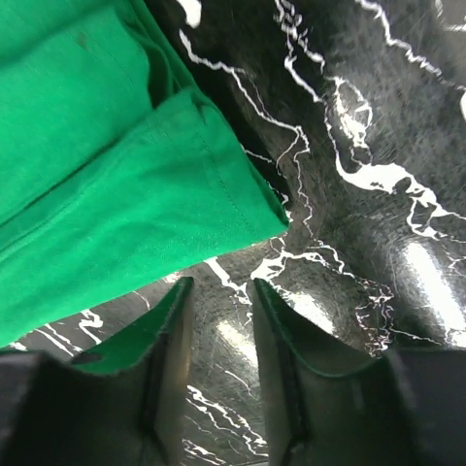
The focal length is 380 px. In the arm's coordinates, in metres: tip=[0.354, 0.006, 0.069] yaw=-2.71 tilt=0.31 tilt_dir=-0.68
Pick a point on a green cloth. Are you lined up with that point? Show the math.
Green cloth: pixel (79, 174)
Where the gripper would land: (235, 226)
Error right in the picture ≈ -0.078 m
Error up in the picture ≈ 0.022 m
Picture right, in the arm's axes = (cos(yaw), sin(yaw)) = (cos(-2.71), sin(-2.71)) = (-0.908, -0.418)
Picture up, in the arm's axes = (-sin(yaw), cos(yaw)) = (0.418, -0.908)
Move = error right · picture right + error up · picture up = -0.078 · (-0.908, -0.418) + 0.022 · (0.418, -0.908) = (0.080, 0.013) m
Target = tip + move = (0.354, 0.006) + (0.080, 0.013) = (0.434, 0.019) m
Distance to move = √(0.080² + 0.013²) = 0.081 m
Lined up (within 0.02 m)? 0.081 ≥ 0.02, so no
